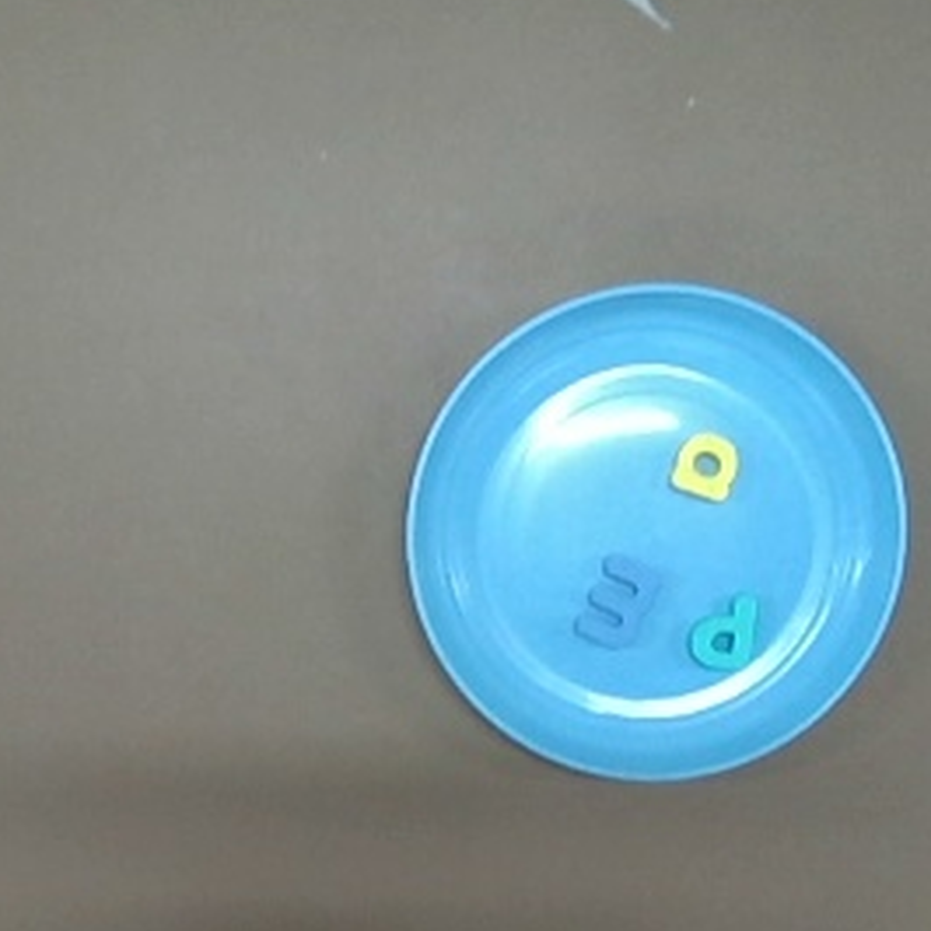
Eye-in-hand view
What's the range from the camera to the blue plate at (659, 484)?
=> about 21.7 in
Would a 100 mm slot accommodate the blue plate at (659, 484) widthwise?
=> no
